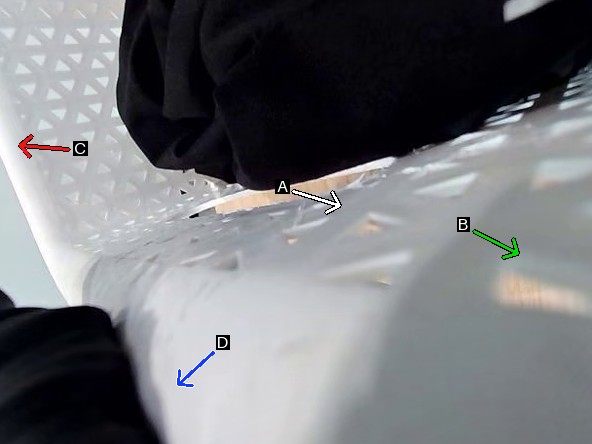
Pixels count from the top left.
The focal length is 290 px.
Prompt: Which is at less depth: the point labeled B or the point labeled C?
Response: The point labeled B

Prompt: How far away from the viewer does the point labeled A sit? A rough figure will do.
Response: Around 3 in

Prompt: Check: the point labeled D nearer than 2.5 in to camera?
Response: Yep

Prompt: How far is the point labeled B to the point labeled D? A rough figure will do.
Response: Around 2 in

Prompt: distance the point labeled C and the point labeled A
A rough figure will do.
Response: Around 6 in

